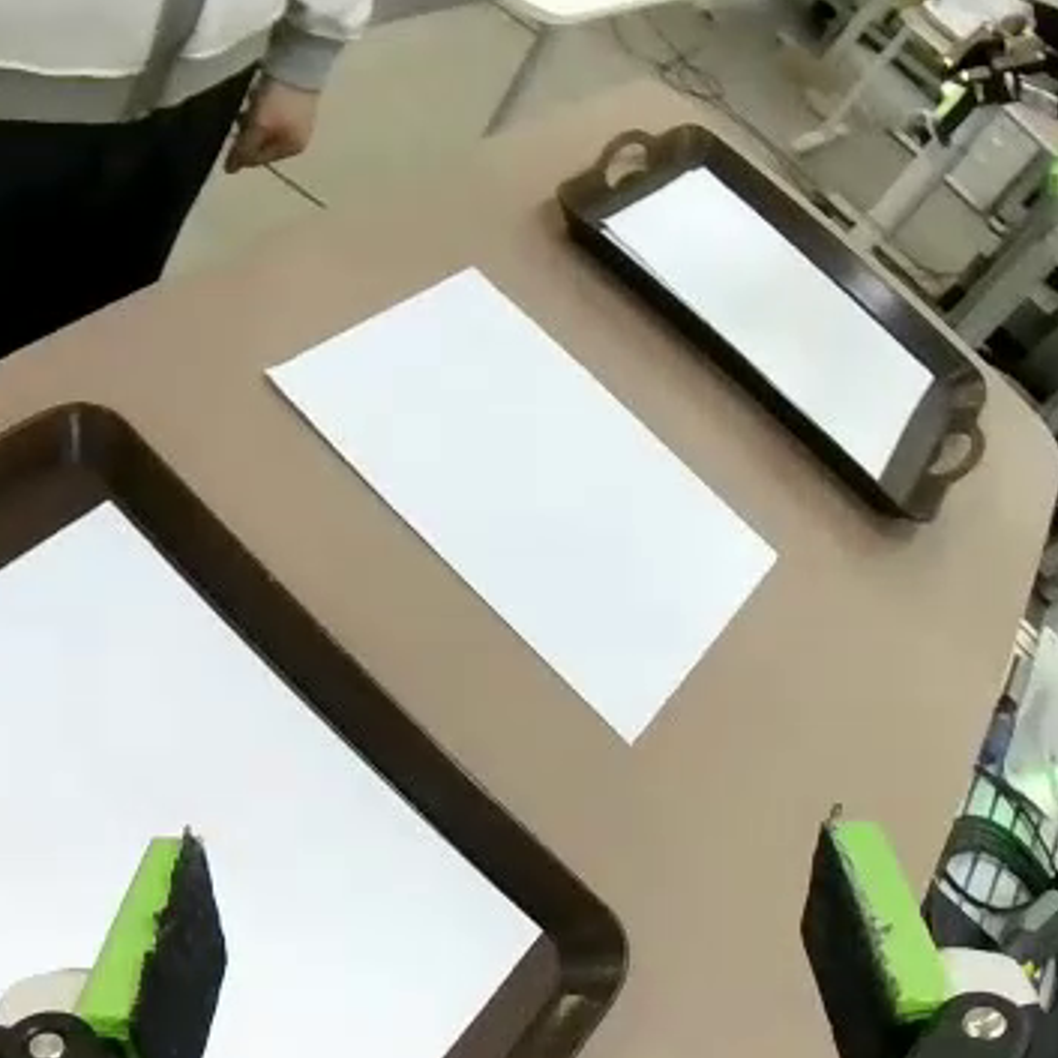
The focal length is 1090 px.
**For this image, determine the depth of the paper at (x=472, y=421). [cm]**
The camera is 66.6 cm from the paper at (x=472, y=421).

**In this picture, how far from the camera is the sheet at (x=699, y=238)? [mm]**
903 mm from the camera.

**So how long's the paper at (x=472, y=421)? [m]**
Best guess, 0.294 m.

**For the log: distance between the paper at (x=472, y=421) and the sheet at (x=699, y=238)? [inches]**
~14.0 in

